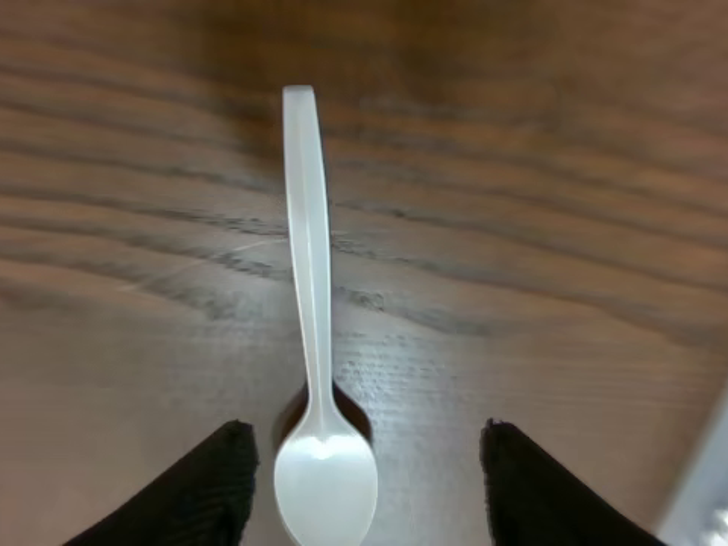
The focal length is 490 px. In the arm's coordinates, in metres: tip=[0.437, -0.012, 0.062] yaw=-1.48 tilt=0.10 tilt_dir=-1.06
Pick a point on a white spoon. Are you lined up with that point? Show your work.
White spoon: at (323, 461)
Going straight down, the gripper lands at: (340, 292)
Gap right in the picture ≈ -0.007 m
Gap up in the picture ≈ -0.067 m
Picture right, in the arm's axes = (cos(yaw), sin(yaw)) = (cos(-1.48), sin(-1.48)) = (0.091, -0.996)
Picture up, in the arm's axes = (-sin(yaw), cos(yaw)) = (0.996, 0.091)
Move = gap right × picture right + gap up × picture up = -0.007 × (0.091, -0.996) + (-0.067) × (0.996, 0.091) = (-0.067, 0.001) m
Target = tip + move = (0.437, -0.012) + (-0.067, 0.001) = (0.370, -0.011) m
Length of the move = √((-0.067)² + 0.001²) = 0.067 m
Lined up (within 0.02 m)? 0.067 ≥ 0.02, so no
